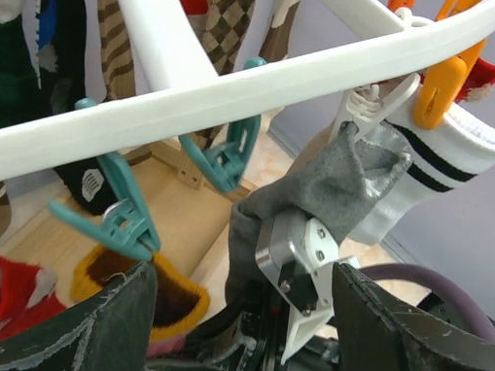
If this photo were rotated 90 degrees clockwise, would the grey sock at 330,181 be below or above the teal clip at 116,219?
Below
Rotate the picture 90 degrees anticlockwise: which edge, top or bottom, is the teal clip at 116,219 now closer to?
Bottom
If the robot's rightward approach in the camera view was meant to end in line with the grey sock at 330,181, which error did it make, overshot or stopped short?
Stopped short
